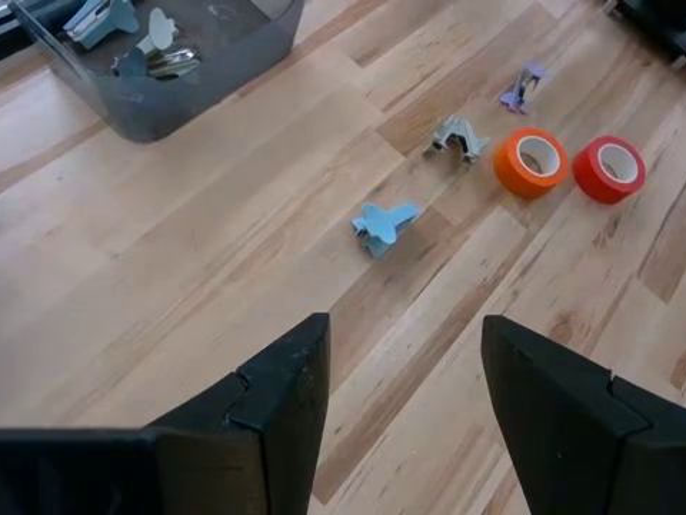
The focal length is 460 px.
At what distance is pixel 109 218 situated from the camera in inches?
13.53

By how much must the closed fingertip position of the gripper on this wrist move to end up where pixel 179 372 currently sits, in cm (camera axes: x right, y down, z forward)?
(-12.5, 5.7, 20.6)

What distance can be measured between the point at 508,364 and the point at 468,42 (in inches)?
18.71

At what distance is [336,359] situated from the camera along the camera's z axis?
33.8cm

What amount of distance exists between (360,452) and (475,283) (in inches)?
6.40

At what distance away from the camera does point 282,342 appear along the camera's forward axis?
88 millimetres

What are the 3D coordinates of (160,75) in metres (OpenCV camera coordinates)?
(-0.147, -0.147, 0.380)

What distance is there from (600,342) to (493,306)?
0.102 m

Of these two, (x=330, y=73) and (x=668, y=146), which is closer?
(x=330, y=73)

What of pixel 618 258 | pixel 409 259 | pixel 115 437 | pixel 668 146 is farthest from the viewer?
pixel 668 146

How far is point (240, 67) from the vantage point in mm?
383

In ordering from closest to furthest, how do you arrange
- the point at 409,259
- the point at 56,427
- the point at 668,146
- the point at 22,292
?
1. the point at 56,427
2. the point at 22,292
3. the point at 409,259
4. the point at 668,146

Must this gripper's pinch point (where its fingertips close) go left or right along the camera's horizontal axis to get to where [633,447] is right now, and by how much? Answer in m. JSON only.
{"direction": "right", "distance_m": 0.020}

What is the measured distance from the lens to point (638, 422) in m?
0.058

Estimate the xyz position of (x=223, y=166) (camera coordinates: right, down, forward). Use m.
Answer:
(-0.095, -0.073, 0.375)

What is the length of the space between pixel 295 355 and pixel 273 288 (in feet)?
0.887

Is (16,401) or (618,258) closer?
(16,401)

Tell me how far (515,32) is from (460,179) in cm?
21.5

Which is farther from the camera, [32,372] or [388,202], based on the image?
[388,202]

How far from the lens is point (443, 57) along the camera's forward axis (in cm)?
46.6

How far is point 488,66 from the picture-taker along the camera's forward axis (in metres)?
0.475

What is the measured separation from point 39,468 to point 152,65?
0.397 m

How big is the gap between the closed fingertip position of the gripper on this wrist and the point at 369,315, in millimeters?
247

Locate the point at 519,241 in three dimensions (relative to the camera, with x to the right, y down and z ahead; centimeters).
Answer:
(15.8, -1.5, 40.6)

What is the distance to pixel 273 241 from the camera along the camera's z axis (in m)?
0.362

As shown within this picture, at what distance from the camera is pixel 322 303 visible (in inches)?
13.82

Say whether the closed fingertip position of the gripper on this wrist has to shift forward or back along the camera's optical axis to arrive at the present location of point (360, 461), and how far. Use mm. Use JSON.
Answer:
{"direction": "forward", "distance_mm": 208}
